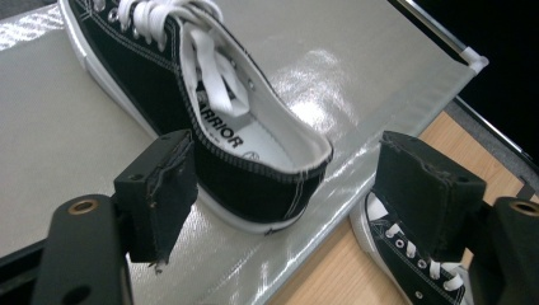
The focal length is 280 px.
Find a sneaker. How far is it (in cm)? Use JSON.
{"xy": [159, 54], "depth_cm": 15.0}
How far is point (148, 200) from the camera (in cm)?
7.1
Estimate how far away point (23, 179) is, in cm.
16.6
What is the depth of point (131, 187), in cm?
7.0
